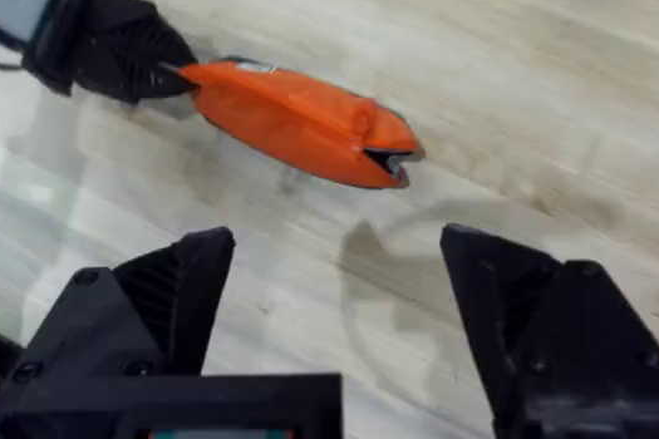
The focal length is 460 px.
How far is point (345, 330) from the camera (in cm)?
46.6
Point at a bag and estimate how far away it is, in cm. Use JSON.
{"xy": [291, 113], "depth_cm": 38.9}
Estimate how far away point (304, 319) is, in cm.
47.3
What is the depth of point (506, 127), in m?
0.45
